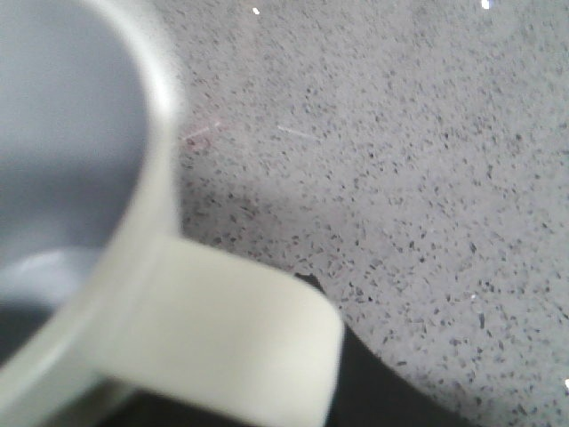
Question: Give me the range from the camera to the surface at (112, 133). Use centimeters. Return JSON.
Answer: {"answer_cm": 10.8}

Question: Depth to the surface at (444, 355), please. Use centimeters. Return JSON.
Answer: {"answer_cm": 13.8}

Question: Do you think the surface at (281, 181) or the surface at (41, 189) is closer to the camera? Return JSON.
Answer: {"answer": "surface at (41, 189)"}

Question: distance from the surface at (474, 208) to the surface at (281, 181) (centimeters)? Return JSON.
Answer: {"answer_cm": 7.6}

